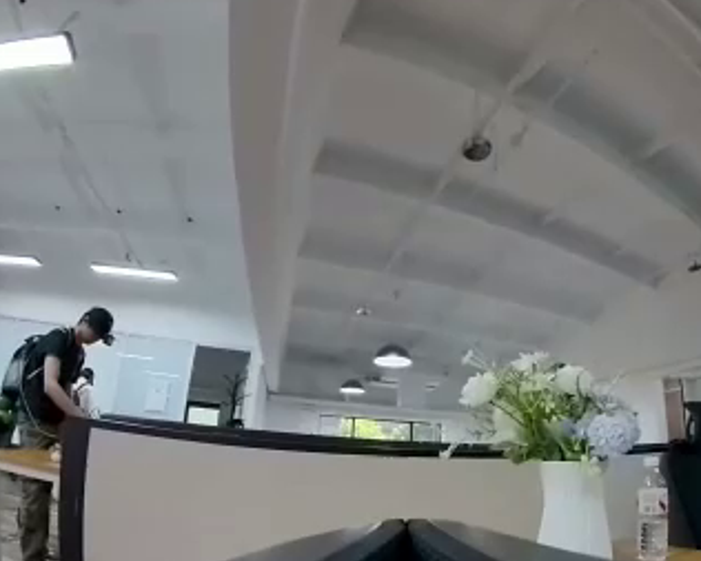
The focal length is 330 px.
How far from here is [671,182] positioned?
2.63 m

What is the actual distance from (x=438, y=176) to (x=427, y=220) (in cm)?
61.2

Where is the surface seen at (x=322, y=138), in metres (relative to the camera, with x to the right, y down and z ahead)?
(-0.277, -1.346, 3.203)

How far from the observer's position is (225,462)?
473 millimetres

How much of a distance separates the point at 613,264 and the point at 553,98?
286.9cm

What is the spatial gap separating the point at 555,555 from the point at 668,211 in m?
4.69

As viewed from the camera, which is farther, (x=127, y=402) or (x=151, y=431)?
(x=127, y=402)

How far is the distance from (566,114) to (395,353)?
10.423ft

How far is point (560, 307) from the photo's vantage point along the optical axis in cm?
512.5

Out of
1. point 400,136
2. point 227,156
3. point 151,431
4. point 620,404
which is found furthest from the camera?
point 227,156

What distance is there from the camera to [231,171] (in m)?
3.58

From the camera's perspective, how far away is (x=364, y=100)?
2.78 meters

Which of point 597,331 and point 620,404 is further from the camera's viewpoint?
point 597,331

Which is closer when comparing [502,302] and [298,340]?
[502,302]

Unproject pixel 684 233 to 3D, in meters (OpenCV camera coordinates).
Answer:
(4.140, -0.856, 3.102)

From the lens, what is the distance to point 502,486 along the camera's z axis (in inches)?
20.72

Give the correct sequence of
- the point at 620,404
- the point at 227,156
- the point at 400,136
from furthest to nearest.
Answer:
the point at 227,156 > the point at 400,136 > the point at 620,404

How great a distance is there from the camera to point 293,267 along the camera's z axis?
4.88 m

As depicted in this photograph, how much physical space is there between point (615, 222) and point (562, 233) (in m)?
0.68

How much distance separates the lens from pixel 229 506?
0.44 meters

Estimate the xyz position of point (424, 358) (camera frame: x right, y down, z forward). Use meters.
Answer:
(1.327, 1.382, 5.787)

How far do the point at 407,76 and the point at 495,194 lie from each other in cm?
163.2

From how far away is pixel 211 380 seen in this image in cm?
457.5
